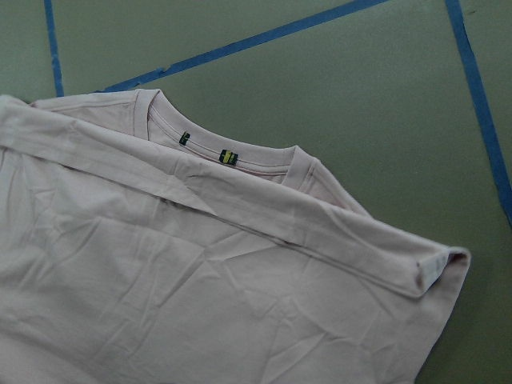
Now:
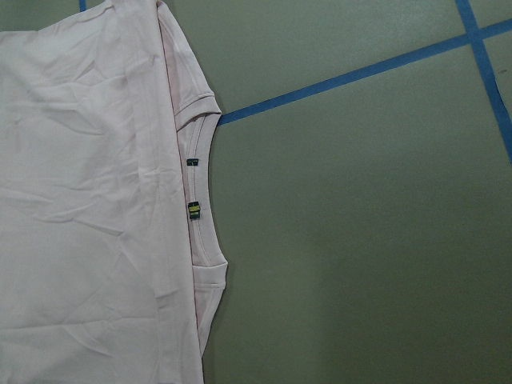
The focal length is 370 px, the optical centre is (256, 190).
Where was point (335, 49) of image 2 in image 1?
out of view
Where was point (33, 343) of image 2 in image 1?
out of view
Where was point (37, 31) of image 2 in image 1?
out of view
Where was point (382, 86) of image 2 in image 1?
[350, 29]
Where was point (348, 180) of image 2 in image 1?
[312, 126]
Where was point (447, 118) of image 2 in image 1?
[413, 62]
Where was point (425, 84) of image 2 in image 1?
[392, 26]
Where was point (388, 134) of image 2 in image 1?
[354, 79]
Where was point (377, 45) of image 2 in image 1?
out of view
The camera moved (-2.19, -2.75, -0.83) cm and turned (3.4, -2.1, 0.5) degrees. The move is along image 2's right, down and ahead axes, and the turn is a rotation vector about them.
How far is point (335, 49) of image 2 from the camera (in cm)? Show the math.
Same point in image 1: out of view, so can't triangulate
Estimated depth ~ 35.3 cm
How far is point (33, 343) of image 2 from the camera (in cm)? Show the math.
Same point in image 1: out of view, so can't triangulate
Estimated depth ~ 41.3 cm
